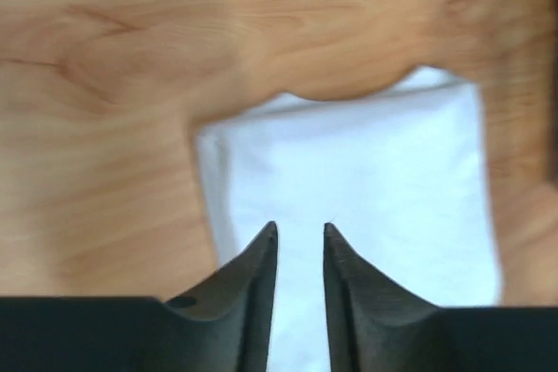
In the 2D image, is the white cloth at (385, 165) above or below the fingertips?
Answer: Above.
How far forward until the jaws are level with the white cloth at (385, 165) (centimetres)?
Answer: Approximately 11.3cm.
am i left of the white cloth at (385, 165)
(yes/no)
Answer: yes
